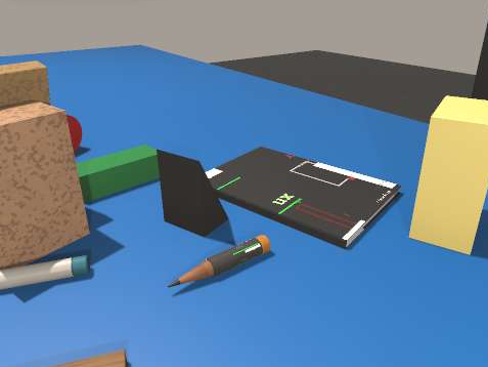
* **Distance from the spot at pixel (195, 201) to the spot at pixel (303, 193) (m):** 0.123
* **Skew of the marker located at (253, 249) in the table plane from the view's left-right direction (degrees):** 36
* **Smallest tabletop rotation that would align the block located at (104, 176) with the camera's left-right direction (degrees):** 41
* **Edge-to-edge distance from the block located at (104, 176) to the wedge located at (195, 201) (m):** 0.079
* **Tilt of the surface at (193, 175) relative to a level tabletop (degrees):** 90
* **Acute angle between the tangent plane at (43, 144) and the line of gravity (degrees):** 0
